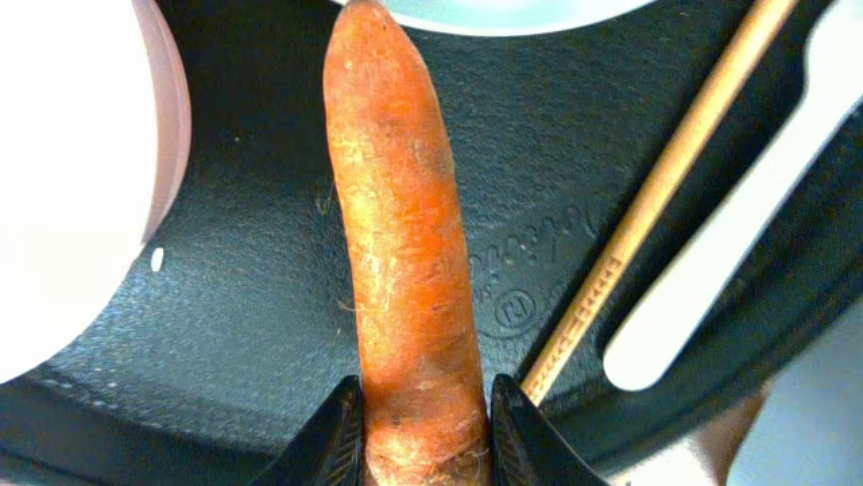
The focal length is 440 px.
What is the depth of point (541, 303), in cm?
14.5
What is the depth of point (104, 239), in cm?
8.1
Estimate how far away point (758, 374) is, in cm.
14.3
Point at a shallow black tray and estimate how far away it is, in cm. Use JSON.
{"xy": [186, 385], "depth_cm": 14.1}
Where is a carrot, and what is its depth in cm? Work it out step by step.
Position in the image: (391, 154)
Edge pixels: (347, 250), (463, 237)
Apparent span = √((463 - 347)² + (250 - 237)²) = 117 px
Actual span ≈ 2.2 cm
Depth = focal length × actual span / apparent span = 440 × 2.2 / 117 = 8.3 cm
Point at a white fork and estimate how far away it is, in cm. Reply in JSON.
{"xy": [661, 324], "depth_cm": 14.3}
